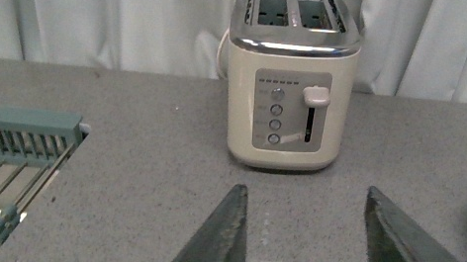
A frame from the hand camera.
Distance from the fingertips to the toaster @ <281, 45>: 32.7 cm.
